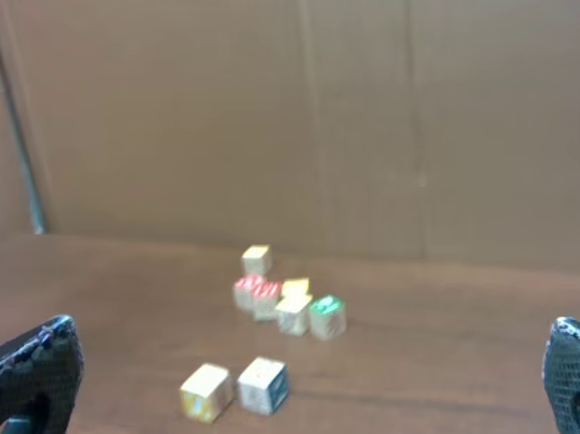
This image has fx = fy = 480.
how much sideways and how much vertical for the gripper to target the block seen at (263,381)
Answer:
4.1 cm left / 26.4 cm down.
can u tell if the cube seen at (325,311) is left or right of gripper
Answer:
Right.
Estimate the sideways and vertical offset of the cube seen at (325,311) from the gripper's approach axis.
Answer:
1.4 cm right / 27.6 cm down.
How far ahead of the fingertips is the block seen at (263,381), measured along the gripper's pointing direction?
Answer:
22.3 cm.
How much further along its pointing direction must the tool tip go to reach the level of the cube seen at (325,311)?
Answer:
32.4 cm.
